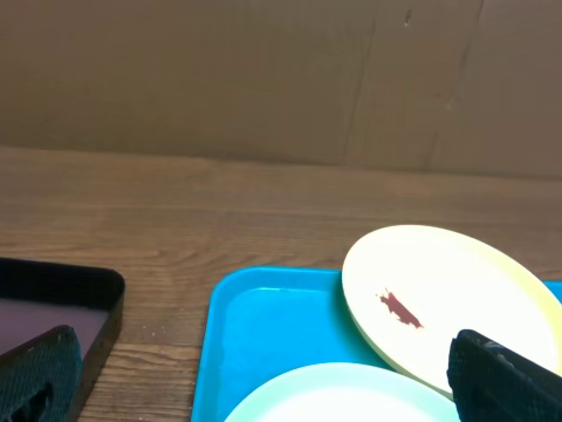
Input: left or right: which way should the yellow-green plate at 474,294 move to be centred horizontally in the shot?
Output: Left
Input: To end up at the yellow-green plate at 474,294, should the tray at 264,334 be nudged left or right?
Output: Right
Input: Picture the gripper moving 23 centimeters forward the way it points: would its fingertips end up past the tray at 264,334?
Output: Yes
